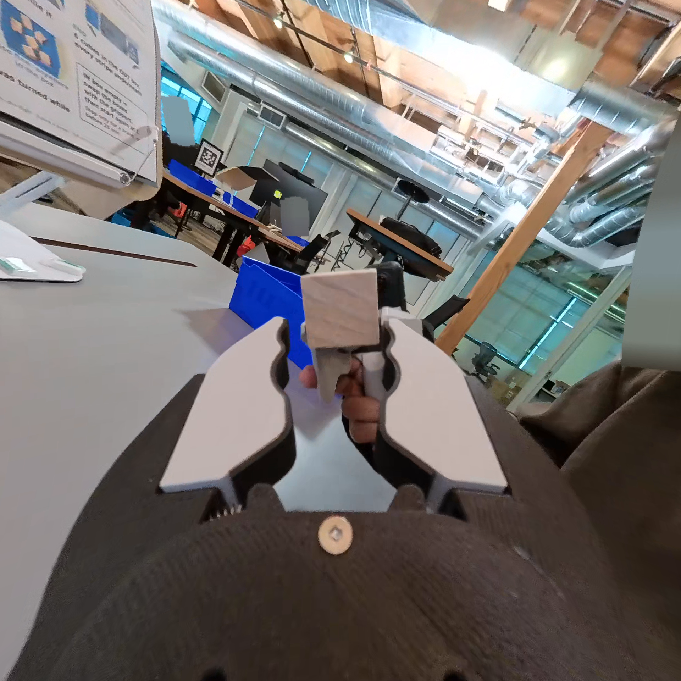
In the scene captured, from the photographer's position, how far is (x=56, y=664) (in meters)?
0.039

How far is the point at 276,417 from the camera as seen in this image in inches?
3.03

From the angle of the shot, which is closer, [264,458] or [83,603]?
[83,603]

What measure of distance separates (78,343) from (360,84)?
6.041 m

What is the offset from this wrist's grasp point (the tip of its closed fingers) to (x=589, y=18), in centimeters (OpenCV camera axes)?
(194.7, -250.7, 208.7)

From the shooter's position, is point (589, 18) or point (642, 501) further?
point (589, 18)

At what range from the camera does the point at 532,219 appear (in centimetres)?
257.2

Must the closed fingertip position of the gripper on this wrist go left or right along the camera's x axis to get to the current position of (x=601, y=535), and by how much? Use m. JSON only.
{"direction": "right", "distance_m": 0.235}

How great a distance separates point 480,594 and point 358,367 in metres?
0.220

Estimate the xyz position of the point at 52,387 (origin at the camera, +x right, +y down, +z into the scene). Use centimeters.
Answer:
(-21.5, 3.5, 21.3)

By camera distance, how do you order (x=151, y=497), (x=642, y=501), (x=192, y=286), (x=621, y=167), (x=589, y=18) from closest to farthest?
1. (x=151, y=497)
2. (x=642, y=501)
3. (x=192, y=286)
4. (x=621, y=167)
5. (x=589, y=18)

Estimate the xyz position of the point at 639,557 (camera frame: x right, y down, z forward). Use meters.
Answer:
(0.236, 0.171, 0.226)

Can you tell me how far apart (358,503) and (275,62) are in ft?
20.617

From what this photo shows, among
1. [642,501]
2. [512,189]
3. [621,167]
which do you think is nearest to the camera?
[642,501]

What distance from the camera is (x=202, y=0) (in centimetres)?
453.6

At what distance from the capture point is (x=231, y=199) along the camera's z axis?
2.704 meters

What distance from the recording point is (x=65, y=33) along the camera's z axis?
0.845 feet

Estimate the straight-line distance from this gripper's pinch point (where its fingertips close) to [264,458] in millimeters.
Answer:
87

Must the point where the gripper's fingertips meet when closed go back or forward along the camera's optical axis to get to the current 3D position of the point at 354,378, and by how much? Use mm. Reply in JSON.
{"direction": "forward", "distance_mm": 119}

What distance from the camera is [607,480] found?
28.3 centimetres

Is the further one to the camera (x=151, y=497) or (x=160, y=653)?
(x=151, y=497)

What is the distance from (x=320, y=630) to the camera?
40 millimetres

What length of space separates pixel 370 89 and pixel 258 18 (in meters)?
1.909

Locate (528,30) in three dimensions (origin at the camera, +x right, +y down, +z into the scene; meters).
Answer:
(1.293, -2.134, 1.968)

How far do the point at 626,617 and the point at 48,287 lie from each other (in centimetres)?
59.4

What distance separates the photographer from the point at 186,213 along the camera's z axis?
3637 mm

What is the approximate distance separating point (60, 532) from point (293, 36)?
6.553 metres
